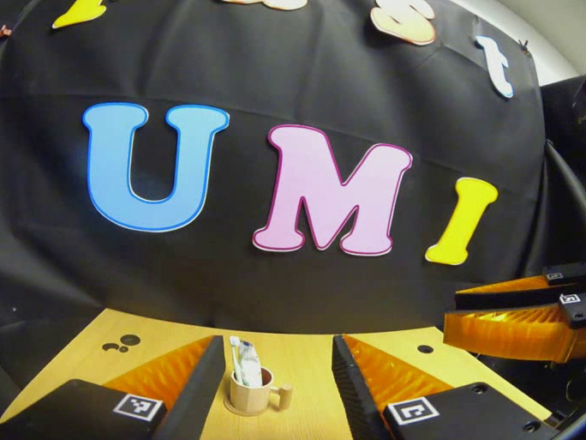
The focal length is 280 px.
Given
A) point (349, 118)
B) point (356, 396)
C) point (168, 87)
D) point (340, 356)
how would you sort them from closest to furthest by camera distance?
point (356, 396) → point (340, 356) → point (168, 87) → point (349, 118)

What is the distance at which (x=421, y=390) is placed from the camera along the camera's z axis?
83 mm

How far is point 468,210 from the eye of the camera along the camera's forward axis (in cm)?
68.7

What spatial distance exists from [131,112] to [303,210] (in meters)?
0.463

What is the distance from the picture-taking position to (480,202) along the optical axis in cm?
68.6

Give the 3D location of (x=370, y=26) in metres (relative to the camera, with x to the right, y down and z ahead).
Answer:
(0.204, -0.557, 0.511)

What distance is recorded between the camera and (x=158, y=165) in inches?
20.61

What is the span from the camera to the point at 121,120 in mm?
474

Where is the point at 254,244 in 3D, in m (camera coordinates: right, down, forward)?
(-0.089, 0.062, 0.620)

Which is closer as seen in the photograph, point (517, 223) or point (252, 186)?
point (252, 186)

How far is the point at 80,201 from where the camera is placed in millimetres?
506

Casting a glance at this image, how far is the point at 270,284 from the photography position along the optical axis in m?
0.666

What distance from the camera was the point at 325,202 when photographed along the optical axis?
2.029 ft

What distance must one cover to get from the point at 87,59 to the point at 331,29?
0.602 metres

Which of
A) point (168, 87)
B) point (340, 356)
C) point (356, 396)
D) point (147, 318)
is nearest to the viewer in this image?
point (356, 396)

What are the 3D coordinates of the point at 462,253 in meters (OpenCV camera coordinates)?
(0.525, 0.118, 0.729)

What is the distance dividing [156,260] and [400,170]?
64.4 centimetres

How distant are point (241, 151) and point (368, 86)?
34.7 centimetres

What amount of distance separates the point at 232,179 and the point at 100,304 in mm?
575

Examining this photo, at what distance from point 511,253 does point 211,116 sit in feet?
3.567

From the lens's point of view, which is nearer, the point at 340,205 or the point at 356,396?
the point at 356,396

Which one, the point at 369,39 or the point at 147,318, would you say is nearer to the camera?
the point at 369,39

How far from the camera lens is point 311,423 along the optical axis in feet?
1.294
